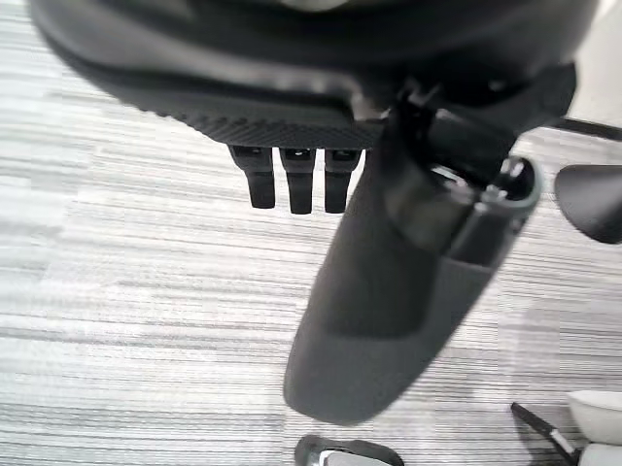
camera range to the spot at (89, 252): 55 cm
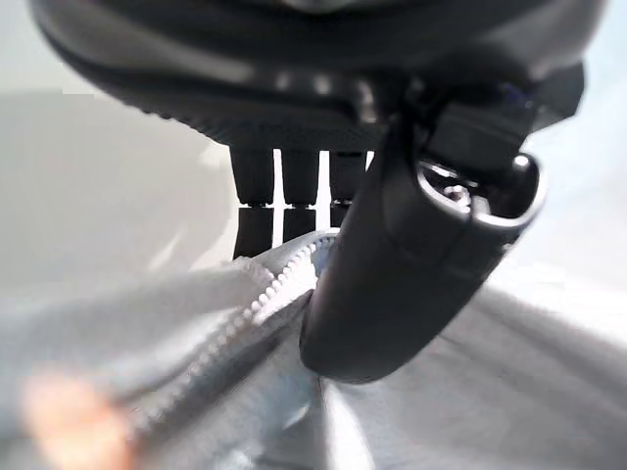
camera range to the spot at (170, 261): 19 cm
